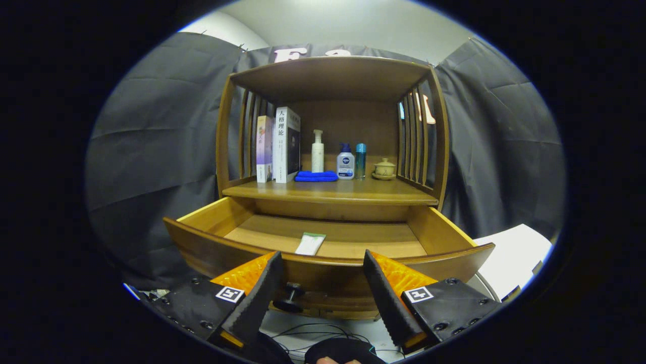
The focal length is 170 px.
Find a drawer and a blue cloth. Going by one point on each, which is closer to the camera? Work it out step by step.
Drawer: at (240, 228), depth ~ 39.3 cm
Blue cloth: at (306, 176), depth ~ 50.9 cm
Depths: 39.3 < 50.9
Closer to the camera: drawer
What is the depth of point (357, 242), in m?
0.35
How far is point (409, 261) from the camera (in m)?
0.13
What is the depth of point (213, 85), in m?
0.71
